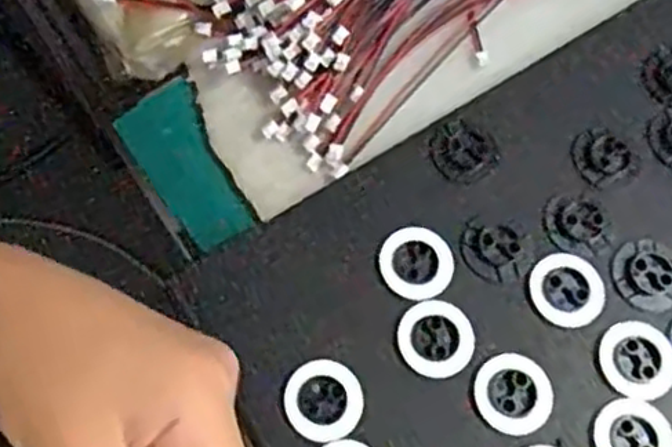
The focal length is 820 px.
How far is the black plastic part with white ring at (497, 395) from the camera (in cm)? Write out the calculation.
Opposite edges: (514, 353), (514, 437)
True size ≈ 3.1 cm
Size in the image = 437 − 353 = 84 px
Distance = focal length × true size / size in the image = 820 × 3.1 / 84 = 30.3 cm
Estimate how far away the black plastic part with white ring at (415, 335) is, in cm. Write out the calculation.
Opposite edges: (435, 300), (435, 380)
True size ≈ 3.1 cm
Size in the image = 380 − 300 = 80 px
Distance = focal length × true size / size in the image = 820 × 3.1 / 80 = 31.8 cm
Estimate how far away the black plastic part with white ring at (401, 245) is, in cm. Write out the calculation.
Opposite edges: (377, 263), (454, 263)
True size ≈ 3.1 cm
Size in the image = 454 − 377 = 77 px
Distance = focal length × true size / size in the image = 820 × 3.1 / 77 = 33.0 cm
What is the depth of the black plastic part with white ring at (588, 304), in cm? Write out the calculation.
Opposite edges: (528, 289), (605, 289)
True size ≈ 3.0 cm
Size in the image = 605 − 528 = 77 px
Distance = focal length × true size / size in the image = 820 × 3.0 / 77 = 31.9 cm
